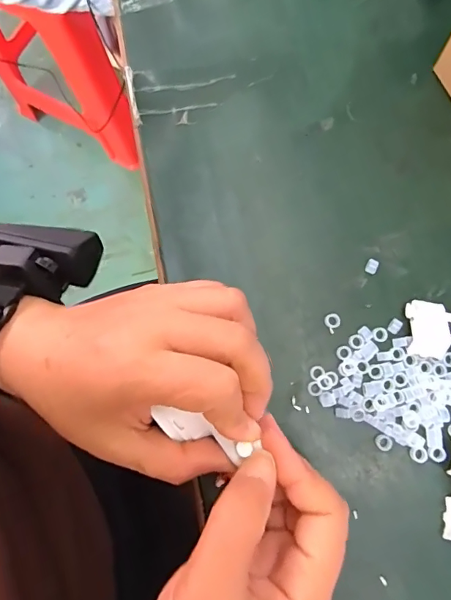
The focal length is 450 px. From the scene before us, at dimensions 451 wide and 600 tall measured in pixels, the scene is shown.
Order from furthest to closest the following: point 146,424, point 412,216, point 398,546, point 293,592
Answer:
point 412,216 → point 398,546 → point 146,424 → point 293,592

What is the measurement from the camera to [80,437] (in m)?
0.225

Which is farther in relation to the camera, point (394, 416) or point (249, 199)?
point (249, 199)

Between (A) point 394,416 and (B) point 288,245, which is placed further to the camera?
(B) point 288,245

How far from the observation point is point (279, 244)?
29.6 centimetres

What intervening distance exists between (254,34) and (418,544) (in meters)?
0.349

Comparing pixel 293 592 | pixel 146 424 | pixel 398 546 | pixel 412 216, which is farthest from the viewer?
pixel 412 216

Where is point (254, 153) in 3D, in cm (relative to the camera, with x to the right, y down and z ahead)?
(2.0, -10.2, 30.5)

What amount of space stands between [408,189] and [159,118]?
0.583 ft

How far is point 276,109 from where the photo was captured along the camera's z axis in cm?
30.7

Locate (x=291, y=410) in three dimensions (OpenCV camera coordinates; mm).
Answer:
(40, 66, 277)

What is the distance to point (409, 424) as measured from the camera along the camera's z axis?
26.7cm

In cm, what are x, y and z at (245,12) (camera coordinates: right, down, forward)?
(1.5, -21.8, 32.5)

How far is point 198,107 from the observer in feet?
1.012

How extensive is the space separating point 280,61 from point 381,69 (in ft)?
0.242

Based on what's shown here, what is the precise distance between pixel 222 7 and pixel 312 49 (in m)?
0.077

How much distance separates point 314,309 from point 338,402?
0.058 meters

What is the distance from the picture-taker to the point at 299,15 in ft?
1.048

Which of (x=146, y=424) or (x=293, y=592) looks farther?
(x=146, y=424)

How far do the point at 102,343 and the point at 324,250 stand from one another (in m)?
0.155

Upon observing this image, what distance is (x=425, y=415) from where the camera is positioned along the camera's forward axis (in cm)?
26.8

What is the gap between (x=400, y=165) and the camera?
30.0cm

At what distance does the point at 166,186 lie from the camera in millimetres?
303
